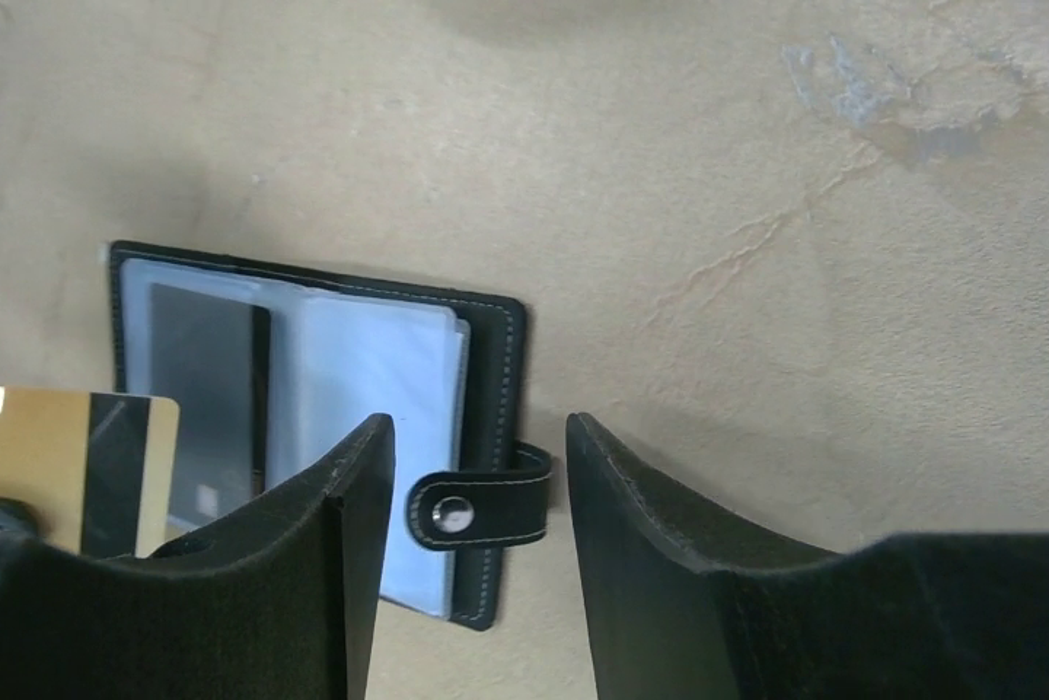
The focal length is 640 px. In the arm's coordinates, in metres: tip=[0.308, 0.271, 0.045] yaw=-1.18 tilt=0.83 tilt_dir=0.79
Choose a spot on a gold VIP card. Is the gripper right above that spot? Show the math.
Gold VIP card: at (63, 451)
Going straight down, the gripper lands at: (522, 400)
Error right in the picture: about -0.088 m
Error up in the picture: about -0.006 m
Picture right, in the arm's axes = (cos(yaw), sin(yaw)) = (cos(-1.18), sin(-1.18)) = (0.381, -0.925)
Picture up, in the arm's axes = (-sin(yaw), cos(yaw)) = (0.925, 0.381)
Move = error right * picture right + error up * picture up = -0.088 * (0.381, -0.925) + (-0.006) * (0.925, 0.381) = (-0.039, 0.079) m
New position = tip + move = (0.308, 0.271) + (-0.039, 0.079) = (0.269, 0.350) m
Length of the move = sqrt((-0.039)^2 + 0.079^2) = 0.088 m
Lined up (within 0.02 m)? 0.088 >= 0.02, so no
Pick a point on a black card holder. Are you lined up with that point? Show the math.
Black card holder: at (497, 492)
Going straight down, the gripper lands at: (522, 400)
Error right in the picture: about 0.001 m
Error up in the picture: about -0.020 m
Picture right, in the arm's axes = (cos(yaw), sin(yaw)) = (cos(-1.18), sin(-1.18)) = (0.381, -0.925)
Picture up, in the arm's axes = (-sin(yaw), cos(yaw)) = (0.925, 0.381)
Move = error right * picture right + error up * picture up = 0.001 * (0.381, -0.925) + (-0.020) * (0.925, 0.381) = (-0.018, -0.009) m
New position = tip + move = (0.308, 0.271) + (-0.018, -0.009) = (0.290, 0.262) m
Length of the move = sqrt((-0.018)^2 + (-0.009)^2) = 0.02012 m
Lined up (within 0.02 m)? 0.02012 >= 0.02, so no
